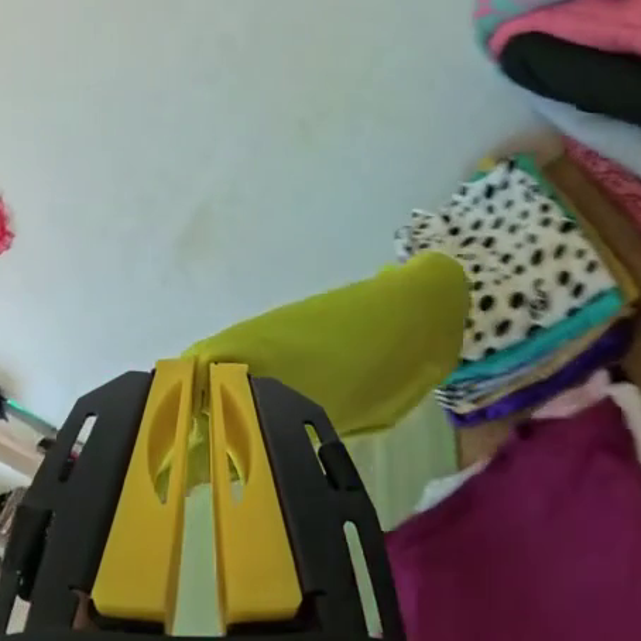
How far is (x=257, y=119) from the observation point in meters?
0.882

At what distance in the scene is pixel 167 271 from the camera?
3.779 ft

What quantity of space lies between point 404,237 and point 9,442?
2923 millimetres

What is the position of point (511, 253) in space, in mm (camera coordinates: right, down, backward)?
(333, -118, -666)

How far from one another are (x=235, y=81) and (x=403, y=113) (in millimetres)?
384

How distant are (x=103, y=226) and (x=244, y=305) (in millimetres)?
499

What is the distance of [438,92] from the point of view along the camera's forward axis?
830 mm

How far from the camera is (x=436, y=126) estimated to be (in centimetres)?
87.7

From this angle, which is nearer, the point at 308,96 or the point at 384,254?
the point at 308,96

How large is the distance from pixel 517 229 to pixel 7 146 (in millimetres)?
1302

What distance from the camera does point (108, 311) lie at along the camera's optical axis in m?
1.259

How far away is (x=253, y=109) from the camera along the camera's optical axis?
868 millimetres

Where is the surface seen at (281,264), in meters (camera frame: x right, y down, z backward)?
(-0.106, -0.157, -1.126)

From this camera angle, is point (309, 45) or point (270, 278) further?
point (270, 278)

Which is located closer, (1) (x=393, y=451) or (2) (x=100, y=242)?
(1) (x=393, y=451)

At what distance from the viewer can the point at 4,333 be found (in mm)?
1357

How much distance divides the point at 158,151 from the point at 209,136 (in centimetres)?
14.4

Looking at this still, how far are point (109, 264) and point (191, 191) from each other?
397 mm

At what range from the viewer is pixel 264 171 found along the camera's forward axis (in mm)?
961

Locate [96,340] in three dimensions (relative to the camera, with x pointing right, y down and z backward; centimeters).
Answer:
(-84.7, 6.6, -134.8)

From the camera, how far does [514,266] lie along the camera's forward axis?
646 mm
